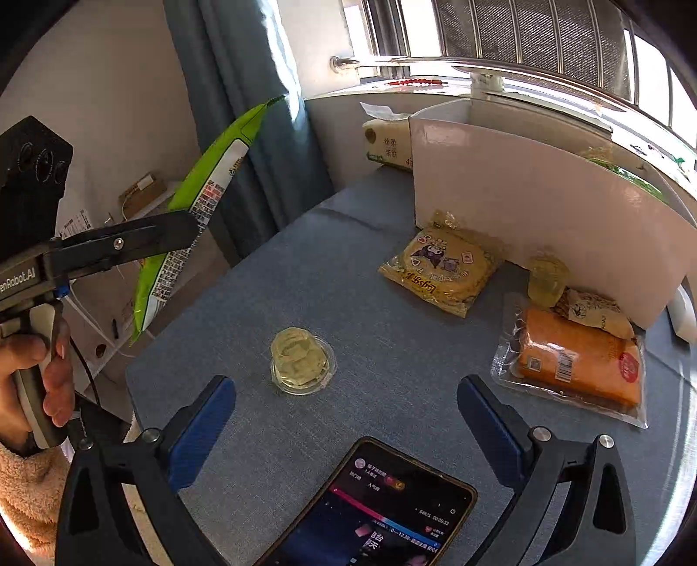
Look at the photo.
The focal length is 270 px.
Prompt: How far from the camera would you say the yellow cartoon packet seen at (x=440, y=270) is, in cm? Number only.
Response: 20.3

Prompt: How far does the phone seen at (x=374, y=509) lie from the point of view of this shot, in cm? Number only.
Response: 10.8

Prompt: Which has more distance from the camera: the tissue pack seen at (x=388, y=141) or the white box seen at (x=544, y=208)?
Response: tissue pack

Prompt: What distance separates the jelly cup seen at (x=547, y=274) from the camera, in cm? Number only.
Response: 17.3

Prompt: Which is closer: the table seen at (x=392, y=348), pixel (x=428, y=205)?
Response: table seen at (x=392, y=348)

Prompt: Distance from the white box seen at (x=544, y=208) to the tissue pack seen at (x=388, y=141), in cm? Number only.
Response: 27.9

